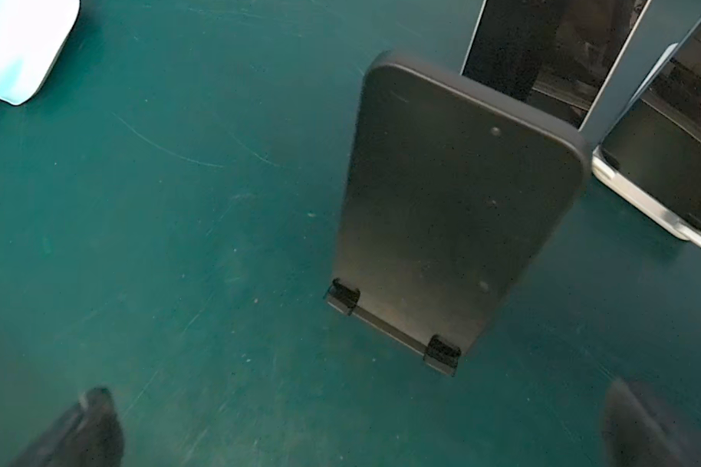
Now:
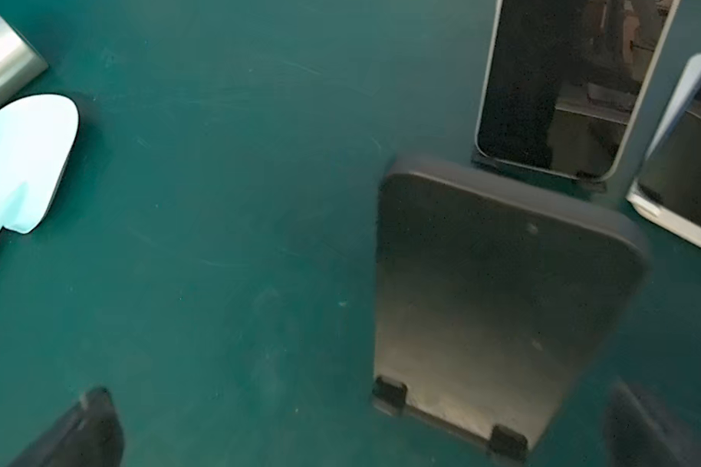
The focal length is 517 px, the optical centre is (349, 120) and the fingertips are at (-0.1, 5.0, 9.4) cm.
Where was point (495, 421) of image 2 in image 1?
[435, 331]
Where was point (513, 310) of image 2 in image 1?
[464, 243]
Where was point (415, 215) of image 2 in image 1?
[393, 108]
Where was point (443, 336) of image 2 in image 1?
[398, 248]
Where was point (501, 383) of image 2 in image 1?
[445, 290]
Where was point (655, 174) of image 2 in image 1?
[617, 147]
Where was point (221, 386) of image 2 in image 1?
[188, 271]
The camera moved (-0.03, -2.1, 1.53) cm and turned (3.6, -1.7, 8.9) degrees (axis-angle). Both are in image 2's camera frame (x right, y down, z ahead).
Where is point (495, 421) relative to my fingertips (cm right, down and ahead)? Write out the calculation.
Match in image 1: (435, 331)
Lens distortion: small
With the camera's turn undone = (435, 331) rotated by (-3.6, 1.7, -8.9) degrees = (489, 354)
Shift in y = 354 − 421 = -67 px
Pixels from centre = 354 − 120 = 234 px
Depth = (focal length × move down − pixels from centre × move ahead) ÷ shift = (517 × (-2.1) − 234 × 1.53) ÷ (-67) = (-1085.7 − 358.02) ÷ (-67) = -1443.72 ÷ (-67) = 21.5 cm
Right of the camera ≈ 6.1 cm
Down from the camera ≈ 11.7 cm
From the fingertips = (right, down, depth) − fingertips = (6.1, 11.7, 21.5) − (-0.1, 5.0, 9.4) = (6.2, 6.7, 12.1) cm
Between the fingers? no
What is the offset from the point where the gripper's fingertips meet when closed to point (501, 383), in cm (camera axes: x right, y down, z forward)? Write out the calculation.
Match in image 1: (445, 290)
Lens distortion: small
With the camera's turn undone = (445, 290) rotated by (-3.6, 1.7, -8.9) degrees = (492, 309)
Shift in y = 309 − 383 = -74 px
Pixels from centre = 309 − 120 = 189 px
Depth = (focal length × move down − pixels from centre × move ahead) ÷ shift = (517 × (-2.1) − 189 × 1.53) ÷ (-74) = (-1085.7 − 289.17) ÷ (-74) = -1374.87 ÷ (-74) = 18.6 cm
Right of the camera ≈ 5.5 cm
Down from the camera ≈ 8.9 cm
From the fingertips = (right, down, depth) − fingertips = (5.5, 8.9, 18.6) − (-0.1, 5.0, 9.4) = (5.6, 3.9, 9.2) cm
Between the fingers? no
